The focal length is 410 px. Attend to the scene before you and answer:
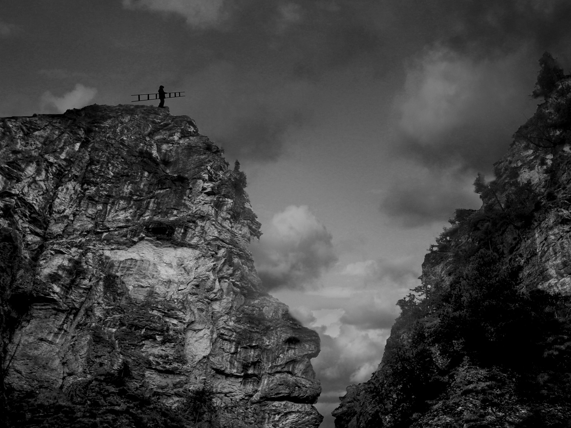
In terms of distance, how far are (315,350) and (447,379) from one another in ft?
112

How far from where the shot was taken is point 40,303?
56844mm

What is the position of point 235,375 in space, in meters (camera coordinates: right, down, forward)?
(-7.46, 24.14, 61.95)

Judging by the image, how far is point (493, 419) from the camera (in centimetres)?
2851

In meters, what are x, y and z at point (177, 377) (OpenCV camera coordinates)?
(-15.12, 22.91, 58.25)

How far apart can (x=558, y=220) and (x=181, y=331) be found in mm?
50733

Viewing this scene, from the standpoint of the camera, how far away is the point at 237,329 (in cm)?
6480

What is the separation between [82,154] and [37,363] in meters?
33.3

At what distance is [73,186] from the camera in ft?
218

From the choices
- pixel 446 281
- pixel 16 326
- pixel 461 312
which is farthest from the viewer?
pixel 446 281

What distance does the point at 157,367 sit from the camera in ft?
189

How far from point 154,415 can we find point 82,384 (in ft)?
32.0

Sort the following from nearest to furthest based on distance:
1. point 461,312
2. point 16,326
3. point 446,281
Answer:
1. point 461,312
2. point 16,326
3. point 446,281

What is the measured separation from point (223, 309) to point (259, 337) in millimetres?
7288

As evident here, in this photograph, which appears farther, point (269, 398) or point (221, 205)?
point (221, 205)

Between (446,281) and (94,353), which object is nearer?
(94,353)

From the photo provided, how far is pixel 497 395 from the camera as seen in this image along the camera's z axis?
3003 cm

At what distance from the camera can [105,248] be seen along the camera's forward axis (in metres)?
63.2

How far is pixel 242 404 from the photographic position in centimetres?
6019

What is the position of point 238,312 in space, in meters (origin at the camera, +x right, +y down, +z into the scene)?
(-7.47, 15.94, 66.80)

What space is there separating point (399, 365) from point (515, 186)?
1266 inches

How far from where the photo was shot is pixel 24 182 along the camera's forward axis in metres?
61.6

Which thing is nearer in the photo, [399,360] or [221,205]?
[399,360]
